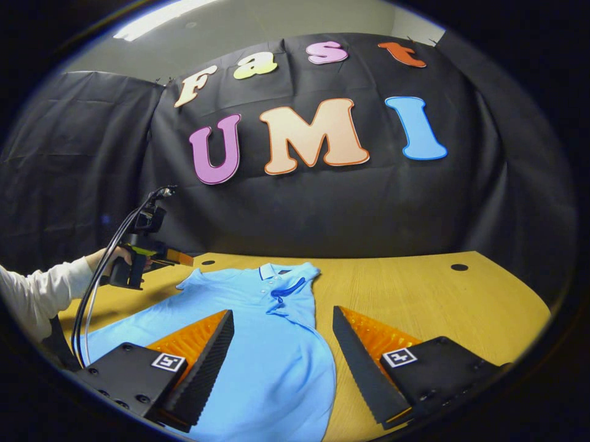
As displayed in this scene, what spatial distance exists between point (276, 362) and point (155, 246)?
1.042 ft

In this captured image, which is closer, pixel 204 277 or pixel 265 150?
pixel 204 277

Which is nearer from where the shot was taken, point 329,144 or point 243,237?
point 329,144

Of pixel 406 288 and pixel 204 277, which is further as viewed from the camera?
pixel 204 277

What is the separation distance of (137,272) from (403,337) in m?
0.432

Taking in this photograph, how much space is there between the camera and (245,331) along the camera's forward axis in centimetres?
27.5

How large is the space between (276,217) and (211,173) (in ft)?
1.129

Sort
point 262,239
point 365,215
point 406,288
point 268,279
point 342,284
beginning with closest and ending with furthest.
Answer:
point 406,288 → point 342,284 → point 268,279 → point 365,215 → point 262,239

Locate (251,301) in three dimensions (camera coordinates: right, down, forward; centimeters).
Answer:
(-9.1, 19.3, 37.5)

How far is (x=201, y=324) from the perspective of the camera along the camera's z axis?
104 millimetres

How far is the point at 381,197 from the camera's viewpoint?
576mm

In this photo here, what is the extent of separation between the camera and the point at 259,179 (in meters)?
0.690

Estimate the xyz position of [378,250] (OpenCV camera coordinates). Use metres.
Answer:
(0.279, 0.110, 0.607)

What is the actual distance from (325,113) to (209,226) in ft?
2.257

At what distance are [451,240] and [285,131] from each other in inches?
28.89

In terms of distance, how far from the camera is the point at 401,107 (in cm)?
49.8

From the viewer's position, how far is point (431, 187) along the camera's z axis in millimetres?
513

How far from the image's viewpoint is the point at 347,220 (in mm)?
623

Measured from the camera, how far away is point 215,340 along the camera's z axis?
87 millimetres

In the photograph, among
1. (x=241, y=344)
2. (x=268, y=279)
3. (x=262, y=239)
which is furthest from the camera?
(x=262, y=239)

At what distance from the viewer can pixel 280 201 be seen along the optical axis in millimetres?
681

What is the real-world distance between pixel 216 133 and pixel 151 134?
559mm

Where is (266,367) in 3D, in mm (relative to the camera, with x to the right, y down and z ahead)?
(-34, 219, 188)
